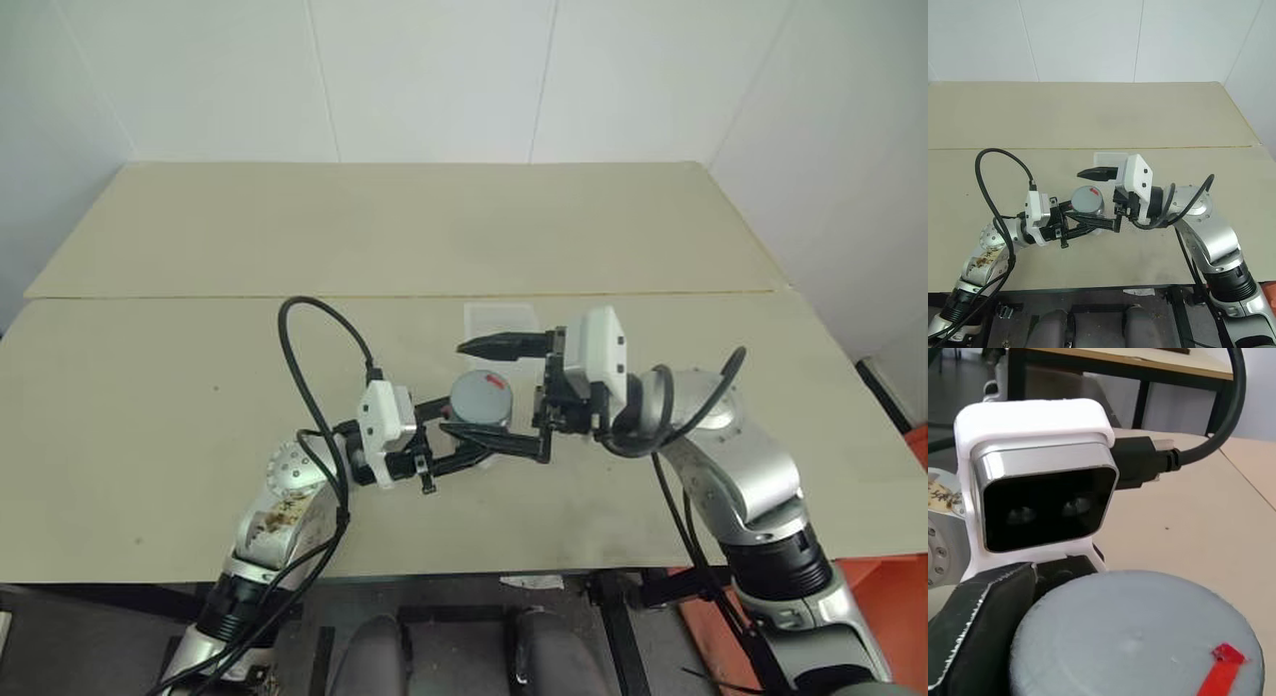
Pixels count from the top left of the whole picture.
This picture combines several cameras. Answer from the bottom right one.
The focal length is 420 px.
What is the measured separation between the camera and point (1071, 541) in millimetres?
161

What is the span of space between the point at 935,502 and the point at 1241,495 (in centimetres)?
41.8

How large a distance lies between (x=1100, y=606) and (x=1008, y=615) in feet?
0.06

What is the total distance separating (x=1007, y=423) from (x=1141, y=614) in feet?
0.23

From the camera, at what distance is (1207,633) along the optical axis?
0.08m

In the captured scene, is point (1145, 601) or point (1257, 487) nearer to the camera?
point (1145, 601)

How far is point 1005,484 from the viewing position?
0.397ft

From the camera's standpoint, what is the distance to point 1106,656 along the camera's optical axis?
7.3 centimetres

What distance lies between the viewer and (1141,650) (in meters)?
0.07

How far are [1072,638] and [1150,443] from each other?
0.10 meters

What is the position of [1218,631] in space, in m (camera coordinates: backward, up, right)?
(-0.078, -0.021, 0.022)

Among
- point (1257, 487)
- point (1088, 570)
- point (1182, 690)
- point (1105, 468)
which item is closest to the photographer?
point (1182, 690)

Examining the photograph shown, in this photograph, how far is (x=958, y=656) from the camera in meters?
0.06

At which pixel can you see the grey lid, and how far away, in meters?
(1134,676), 0.070 meters

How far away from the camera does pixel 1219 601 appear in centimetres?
8.5

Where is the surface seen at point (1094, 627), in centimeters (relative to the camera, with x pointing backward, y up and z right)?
(-7.9, -2.0, -0.1)

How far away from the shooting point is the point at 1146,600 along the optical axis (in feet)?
0.28

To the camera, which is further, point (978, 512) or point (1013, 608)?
point (978, 512)
